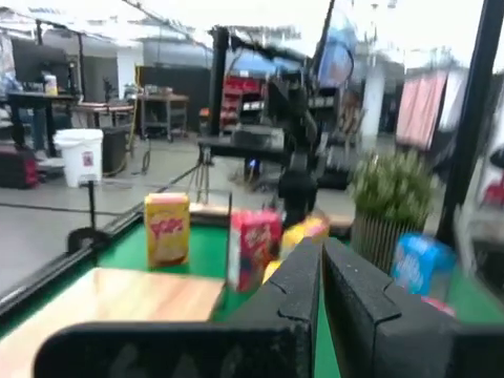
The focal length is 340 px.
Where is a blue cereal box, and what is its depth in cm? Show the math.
Position in the image: (425, 258)
Opposite edges: (395, 258), (451, 273)
Size in the image = sqrt((451 - 395)^2 + (273 - 258)^2) = 58 px
True size ≈ 7.8 cm
Depth = focal length * true size / size in the image = 340 * 7.8 / 58 = 45.7 cm
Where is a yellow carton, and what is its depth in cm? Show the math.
Position in the image: (166, 205)
Opposite edges: (166, 193), (166, 265)
Size in the image = 265 - 193 = 72 px
True size ≈ 13.1 cm
Depth = focal length * true size / size in the image = 340 * 13.1 / 72 = 61.9 cm
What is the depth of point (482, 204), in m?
4.038
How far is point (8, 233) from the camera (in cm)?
260.4
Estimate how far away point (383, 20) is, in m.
4.559
